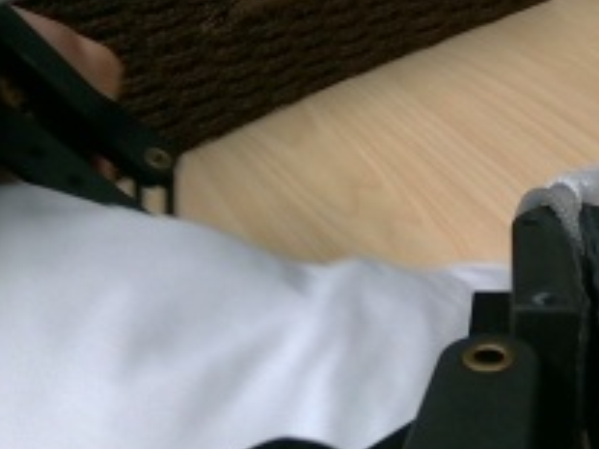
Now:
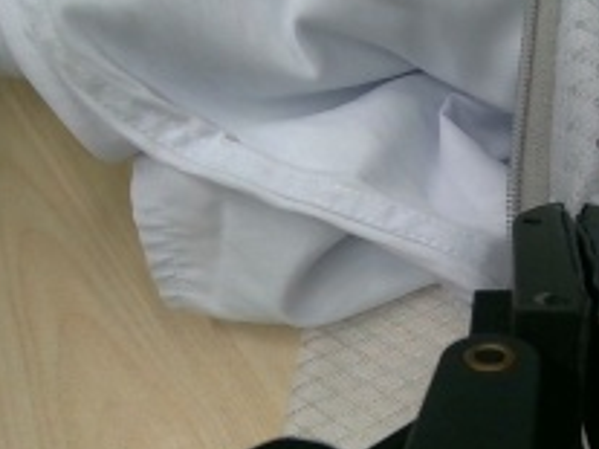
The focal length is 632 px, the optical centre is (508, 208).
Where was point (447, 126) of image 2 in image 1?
out of view
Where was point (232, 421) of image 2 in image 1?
out of view
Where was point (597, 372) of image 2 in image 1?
on the gripper
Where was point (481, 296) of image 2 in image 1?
on the gripper
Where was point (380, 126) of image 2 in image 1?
out of view
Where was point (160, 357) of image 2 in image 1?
out of view
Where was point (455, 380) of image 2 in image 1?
on the gripper
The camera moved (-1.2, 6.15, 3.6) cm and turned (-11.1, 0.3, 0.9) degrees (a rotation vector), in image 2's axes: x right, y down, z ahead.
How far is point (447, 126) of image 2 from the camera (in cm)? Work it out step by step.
In image 1: out of view, so can't triangulate
Estimated depth ~ 17.2 cm
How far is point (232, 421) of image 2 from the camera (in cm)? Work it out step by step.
In image 1: out of view, so can't triangulate
Estimated depth ~ 17.0 cm
